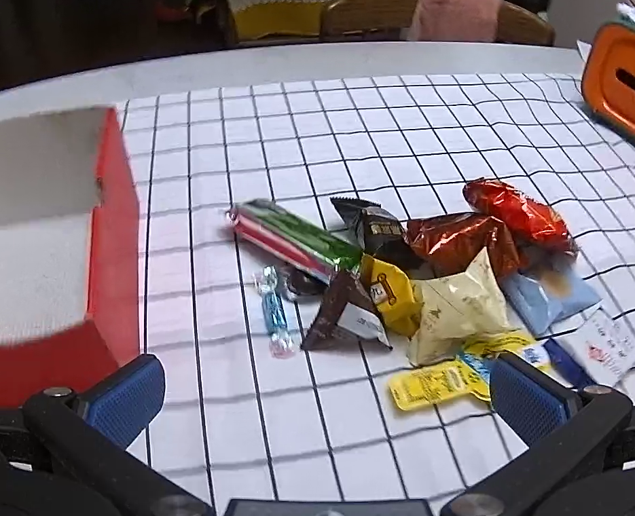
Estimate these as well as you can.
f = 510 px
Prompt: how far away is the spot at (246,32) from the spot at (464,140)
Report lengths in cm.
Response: That's roughly 167.6cm.

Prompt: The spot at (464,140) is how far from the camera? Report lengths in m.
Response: The camera is 0.531m from the spot at (464,140).

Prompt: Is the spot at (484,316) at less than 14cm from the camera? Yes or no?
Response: no

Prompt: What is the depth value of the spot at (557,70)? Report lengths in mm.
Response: Looks like 682mm.

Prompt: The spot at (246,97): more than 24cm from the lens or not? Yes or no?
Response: yes

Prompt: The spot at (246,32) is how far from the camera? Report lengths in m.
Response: The camera is 1.934m from the spot at (246,32).

